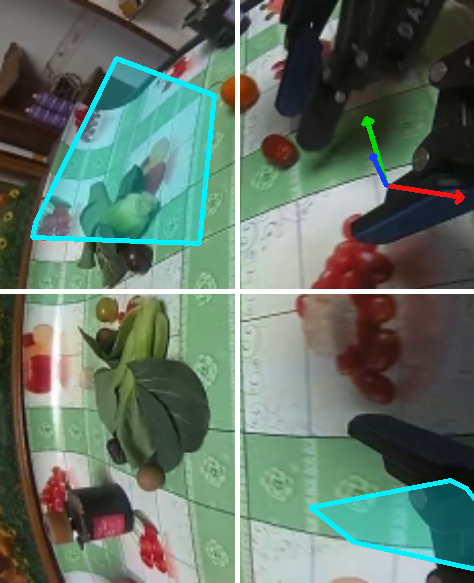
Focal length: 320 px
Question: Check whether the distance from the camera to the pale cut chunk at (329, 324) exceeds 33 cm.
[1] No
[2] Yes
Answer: 1

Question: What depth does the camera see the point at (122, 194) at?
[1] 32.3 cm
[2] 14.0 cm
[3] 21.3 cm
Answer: 1

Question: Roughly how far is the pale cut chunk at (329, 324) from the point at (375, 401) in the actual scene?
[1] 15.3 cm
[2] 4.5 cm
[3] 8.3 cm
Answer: 2

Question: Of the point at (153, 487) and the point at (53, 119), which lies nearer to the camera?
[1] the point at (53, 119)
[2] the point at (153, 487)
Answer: 2

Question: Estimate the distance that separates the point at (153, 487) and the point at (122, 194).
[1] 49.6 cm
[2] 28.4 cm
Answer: 2

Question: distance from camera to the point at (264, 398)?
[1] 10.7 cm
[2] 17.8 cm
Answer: 2

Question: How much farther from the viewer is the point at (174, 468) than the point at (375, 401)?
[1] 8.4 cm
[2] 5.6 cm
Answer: 1

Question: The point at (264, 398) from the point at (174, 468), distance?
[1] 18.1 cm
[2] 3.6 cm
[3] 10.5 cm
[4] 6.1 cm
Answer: 3

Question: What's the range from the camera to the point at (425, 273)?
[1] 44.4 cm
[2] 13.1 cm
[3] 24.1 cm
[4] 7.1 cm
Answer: 2

